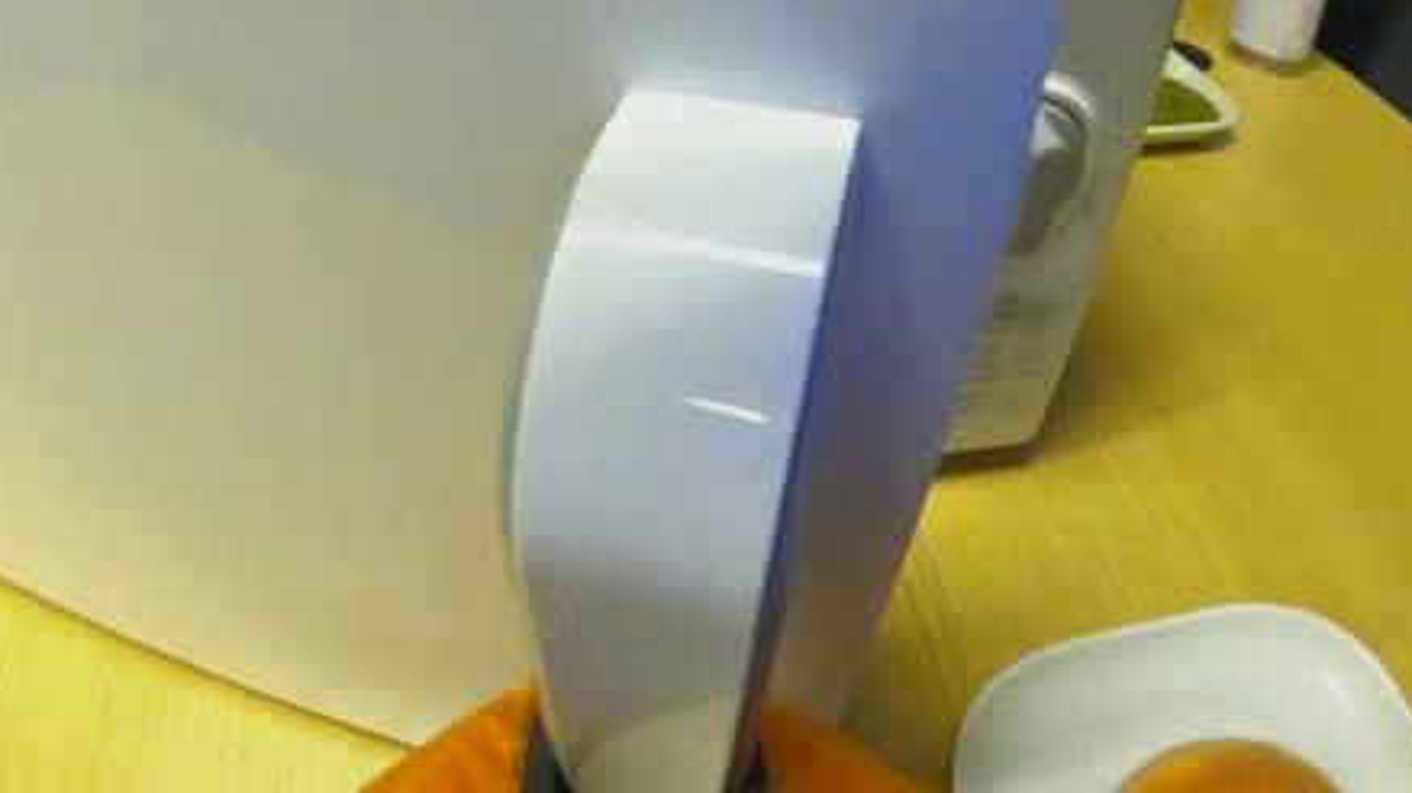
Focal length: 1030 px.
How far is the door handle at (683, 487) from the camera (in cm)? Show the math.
True span ≈ 1.9 cm
Endpoints: (507, 455), (786, 506)
Span in the image = √((786 − 507)² + (506 − 455)²) = 284 px
Distance from the camera = focal length × true span / span in the image = 1030 × 1.9 / 284 = 6.9 cm
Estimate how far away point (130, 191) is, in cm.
10.7
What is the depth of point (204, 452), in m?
0.140
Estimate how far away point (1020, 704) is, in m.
0.227
